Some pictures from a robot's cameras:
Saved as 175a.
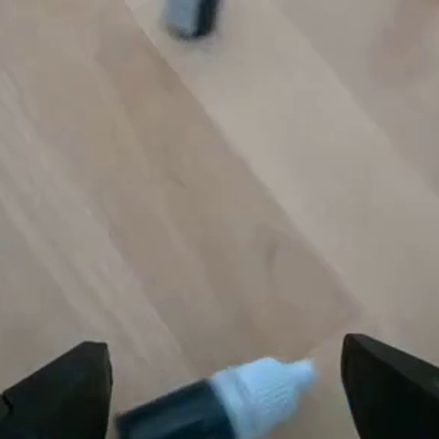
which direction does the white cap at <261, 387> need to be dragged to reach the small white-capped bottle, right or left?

Left.

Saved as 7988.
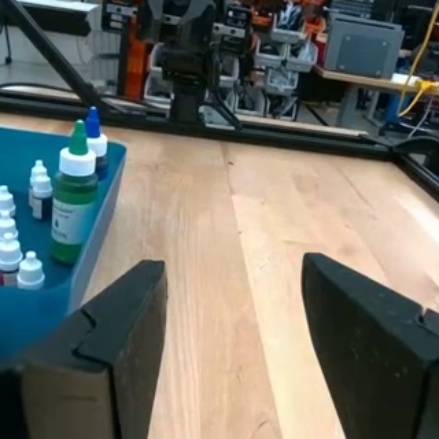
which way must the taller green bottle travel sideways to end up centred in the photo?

Right.

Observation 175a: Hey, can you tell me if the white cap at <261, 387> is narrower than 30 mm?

Yep.

